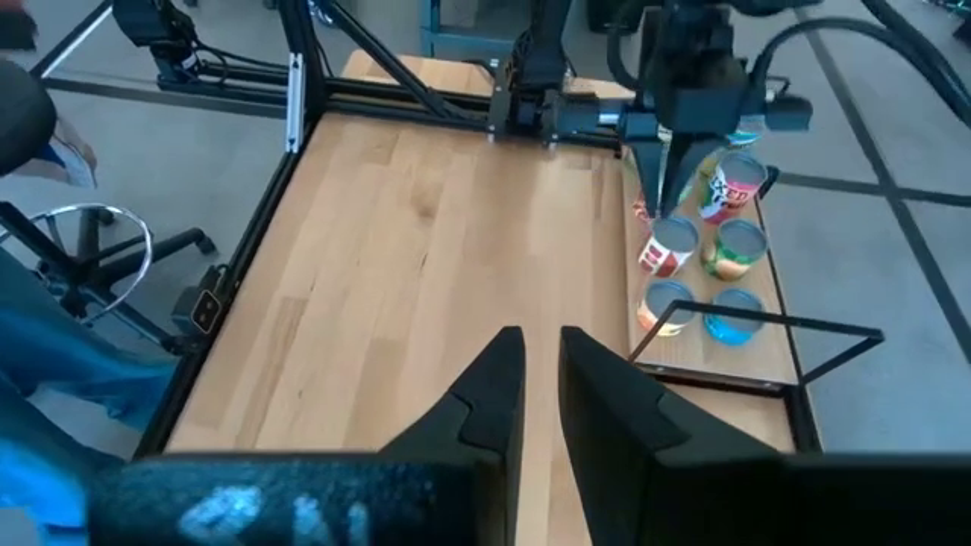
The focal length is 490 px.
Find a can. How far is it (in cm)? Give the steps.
Position in the image: (736, 249)
Edge pixels: (708, 273), (756, 226)
Apparent size = √((756 - 708)² + (273 - 226)²) = 67 px
Actual size ≈ 8.5 cm
Distance = focal length × actual size / apparent size = 490 × 8.5 / 67 = 62.2 cm
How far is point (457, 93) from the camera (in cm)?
88.6
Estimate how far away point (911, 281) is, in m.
1.872
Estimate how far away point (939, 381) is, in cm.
163.1
